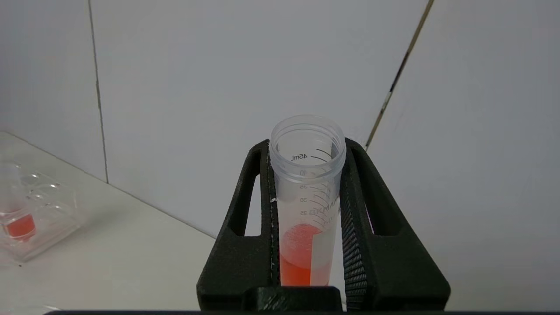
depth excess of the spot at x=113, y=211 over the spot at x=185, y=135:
7 cm
